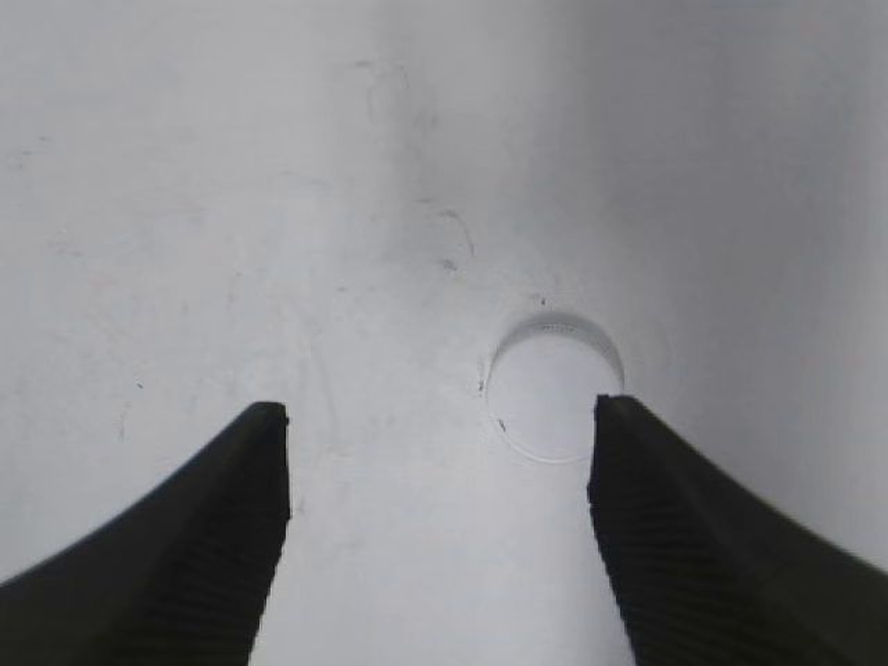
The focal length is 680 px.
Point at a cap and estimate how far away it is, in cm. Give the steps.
Pixel: (554, 385)
Edge pixels: (525, 453), (579, 318)
Apparent span = √((579 - 525)² + (453 - 318)²) = 145 px
Actual span ≈ 4.5 cm
Depth = focal length × actual span / apparent span = 680 × 4.5 / 145 = 21.1 cm
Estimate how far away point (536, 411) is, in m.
0.205
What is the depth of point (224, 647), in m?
0.091
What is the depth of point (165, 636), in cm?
7.1
